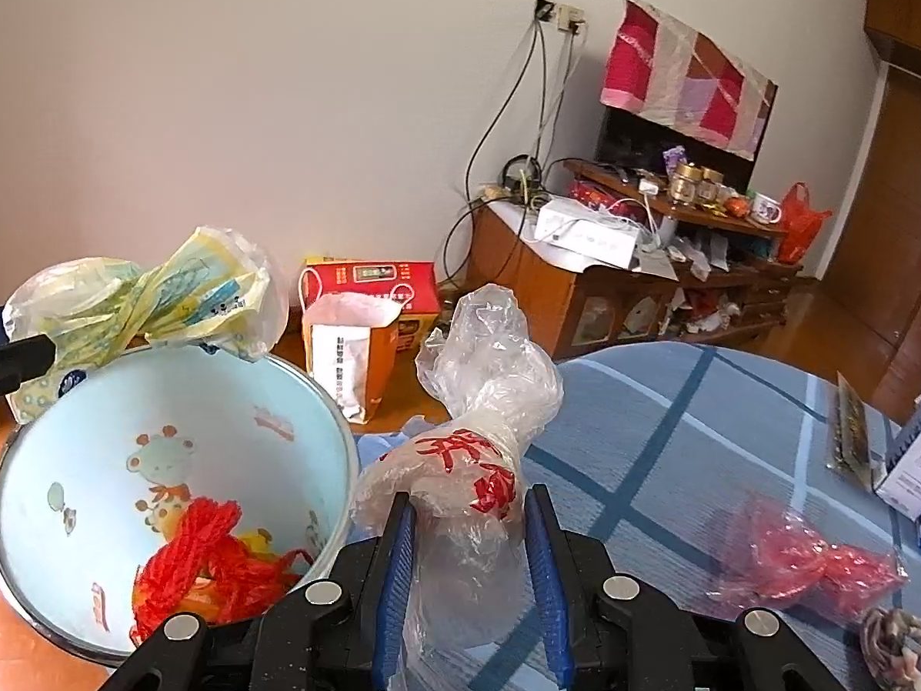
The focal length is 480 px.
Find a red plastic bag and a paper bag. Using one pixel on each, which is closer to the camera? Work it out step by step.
Red plastic bag: pixel (802, 225), depth ~ 149.3 cm
Paper bag: pixel (348, 328), depth ~ 98.2 cm
Compare the depths: 98.2 < 149.3
Closer to the camera: paper bag
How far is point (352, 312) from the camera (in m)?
1.051
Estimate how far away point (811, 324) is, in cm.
242.1
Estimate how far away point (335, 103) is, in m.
1.045
